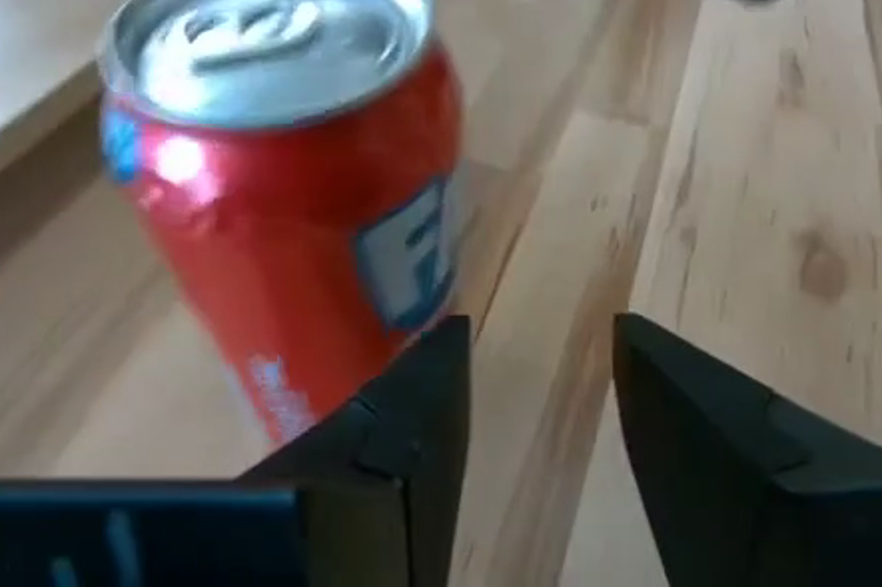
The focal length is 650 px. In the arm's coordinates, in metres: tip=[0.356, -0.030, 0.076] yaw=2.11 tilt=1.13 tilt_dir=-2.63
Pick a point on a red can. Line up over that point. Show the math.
Red can: at (282, 106)
Going straight down, the gripper lands at: (510, 535)
Gap right in the image: about -0.042 m
Gap up in the image: about 0.013 m
Image right, in the arm's axes = (cos(yaw), sin(yaw)) = (cos(2.11), sin(2.11)) = (-0.513, 0.858)
Image up, in the arm's axes = (-sin(yaw), cos(yaw)) = (-0.858, -0.513)
Move = gap right * image right + gap up * image up = -0.042 * (-0.513, 0.858) + 0.013 * (-0.858, -0.513) = (0.010, -0.043) m
Target = tip + move = (0.356, -0.030) + (0.010, -0.043) = (0.366, -0.073) m
Length of the move = sqrt(0.010^2 + (-0.043)^2) = 0.044 m
Lined up to begin with (within 0.02 m)? 0.044 >= 0.02, so no
